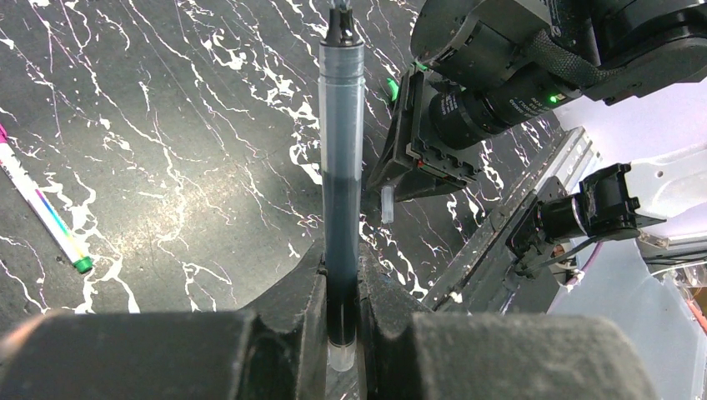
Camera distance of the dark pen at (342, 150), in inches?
3.4 inches.
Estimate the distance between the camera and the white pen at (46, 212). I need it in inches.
9.6 inches.
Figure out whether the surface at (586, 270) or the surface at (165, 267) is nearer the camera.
The surface at (165, 267).
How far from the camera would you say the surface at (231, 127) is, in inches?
13.2 inches.
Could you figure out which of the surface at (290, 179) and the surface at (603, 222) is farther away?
The surface at (603, 222).
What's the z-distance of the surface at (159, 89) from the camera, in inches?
12.2 inches.
